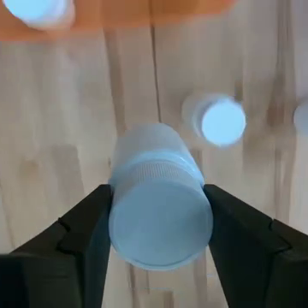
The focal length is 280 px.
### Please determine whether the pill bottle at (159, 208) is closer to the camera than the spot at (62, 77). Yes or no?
Yes

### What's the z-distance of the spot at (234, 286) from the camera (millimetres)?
About 81 millimetres

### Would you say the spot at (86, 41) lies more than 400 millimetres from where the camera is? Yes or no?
No

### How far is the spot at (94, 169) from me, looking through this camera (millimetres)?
About 293 millimetres

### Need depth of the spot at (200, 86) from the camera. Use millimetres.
About 279 millimetres

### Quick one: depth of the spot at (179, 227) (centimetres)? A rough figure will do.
About 9 centimetres

